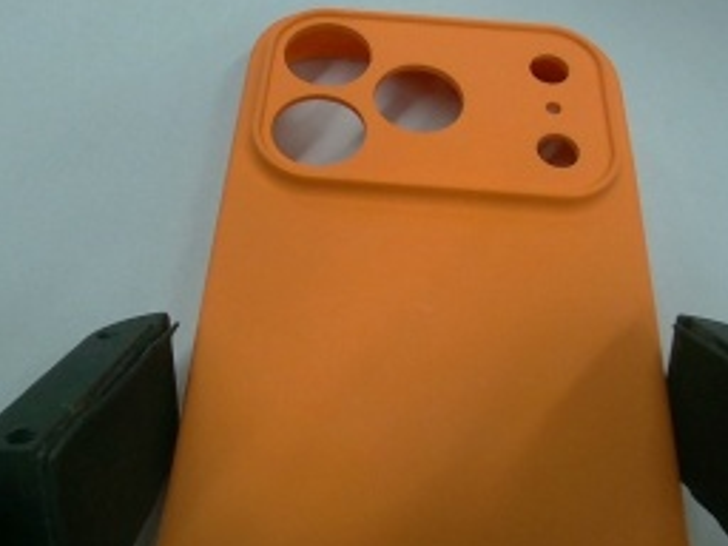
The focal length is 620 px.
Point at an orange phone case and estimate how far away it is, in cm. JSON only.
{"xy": [425, 504], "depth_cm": 7.9}
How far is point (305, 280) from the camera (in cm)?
9.2
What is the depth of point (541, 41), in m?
0.112
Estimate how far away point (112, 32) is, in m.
0.139
